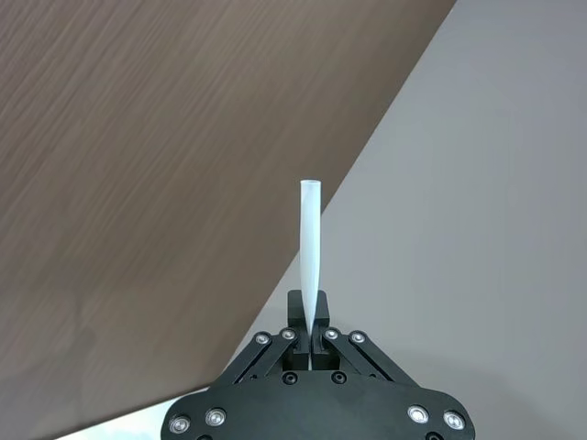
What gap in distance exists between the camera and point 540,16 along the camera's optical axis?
2.298ft

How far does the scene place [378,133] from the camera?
764 mm

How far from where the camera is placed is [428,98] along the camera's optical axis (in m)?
0.744

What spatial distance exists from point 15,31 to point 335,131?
0.476m

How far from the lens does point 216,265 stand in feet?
1.703

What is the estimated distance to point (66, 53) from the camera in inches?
8.99

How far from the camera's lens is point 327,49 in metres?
0.472

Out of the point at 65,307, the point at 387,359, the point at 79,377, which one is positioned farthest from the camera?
the point at 79,377

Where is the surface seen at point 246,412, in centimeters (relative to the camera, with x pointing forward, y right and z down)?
(12.5, -1.6, 6.7)

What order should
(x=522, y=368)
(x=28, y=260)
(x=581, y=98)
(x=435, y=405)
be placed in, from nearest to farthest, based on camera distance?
(x=435, y=405)
(x=28, y=260)
(x=522, y=368)
(x=581, y=98)

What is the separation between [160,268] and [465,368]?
0.527 m

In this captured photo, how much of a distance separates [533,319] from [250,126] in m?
0.550

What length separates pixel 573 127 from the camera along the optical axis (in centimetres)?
63.4

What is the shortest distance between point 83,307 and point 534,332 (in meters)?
0.653

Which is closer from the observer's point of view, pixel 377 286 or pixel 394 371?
pixel 394 371

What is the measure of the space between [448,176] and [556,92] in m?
0.242

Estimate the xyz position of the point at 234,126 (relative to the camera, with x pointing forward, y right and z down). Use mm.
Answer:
(400, -65, -105)

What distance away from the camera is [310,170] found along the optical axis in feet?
2.019

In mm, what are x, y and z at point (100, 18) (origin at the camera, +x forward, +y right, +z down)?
(234, -126, -133)

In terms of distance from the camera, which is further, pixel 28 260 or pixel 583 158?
pixel 583 158

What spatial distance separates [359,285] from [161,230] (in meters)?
0.438

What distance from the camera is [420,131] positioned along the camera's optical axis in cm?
73.4

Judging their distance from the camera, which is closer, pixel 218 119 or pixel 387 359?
pixel 387 359
